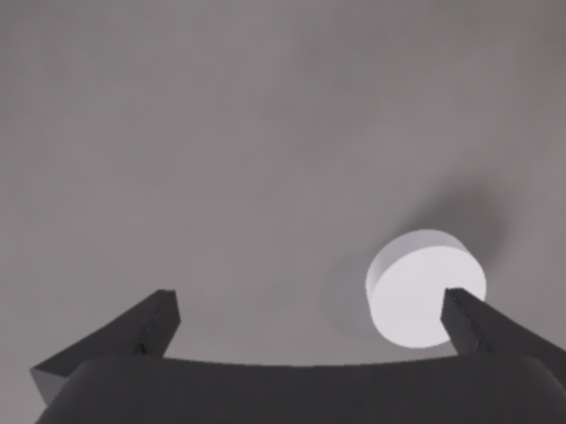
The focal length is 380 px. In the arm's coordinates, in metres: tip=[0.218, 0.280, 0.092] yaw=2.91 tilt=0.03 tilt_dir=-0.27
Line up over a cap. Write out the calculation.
Cap: at (419, 285)
Going straight down, the gripper lands at: (312, 249)
Gap right in the picture ≈ 0.041 m
Gap up in the picture ≈ -0.008 m
Picture right, in the arm's axes = (cos(yaw), sin(yaw)) = (cos(2.91), sin(2.91)) = (-0.973, 0.230)
Picture up, in the arm's axes = (-sin(yaw), cos(yaw)) = (-0.230, -0.973)
Move = gap right × picture right + gap up × picture up = 0.041 × (-0.973, 0.230) + (-0.008) × (-0.230, -0.973) = (-0.038, 0.017) m
New position = tip + move = (0.218, 0.280) + (-0.038, 0.017) = (0.180, 0.297) m
Distance to move = √((-0.038)² + 0.017²) = 0.042 m
Lined up before moving (within 0.02 m)? 0.042 ≥ 0.02, so no
